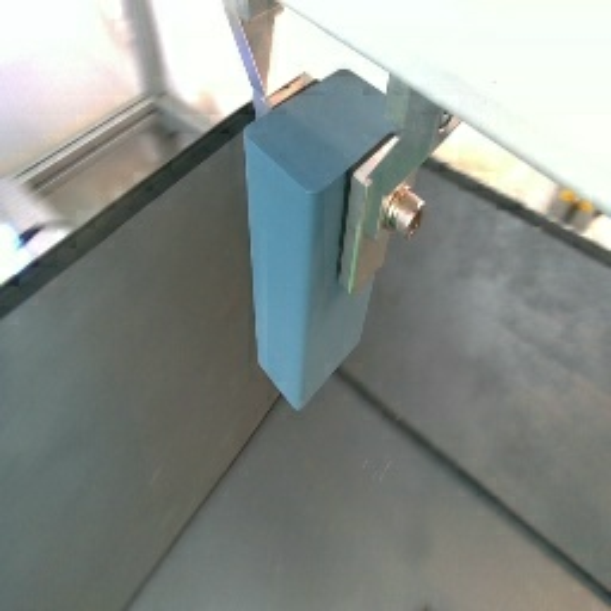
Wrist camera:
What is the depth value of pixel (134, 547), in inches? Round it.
approximately 13 inches

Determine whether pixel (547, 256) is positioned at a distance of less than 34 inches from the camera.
yes

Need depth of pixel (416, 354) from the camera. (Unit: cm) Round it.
approximately 41 centimeters

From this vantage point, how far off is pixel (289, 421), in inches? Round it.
approximately 17 inches

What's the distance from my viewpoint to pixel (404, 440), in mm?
approximately 418 millimeters

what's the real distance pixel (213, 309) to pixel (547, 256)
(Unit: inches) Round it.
approximately 13 inches

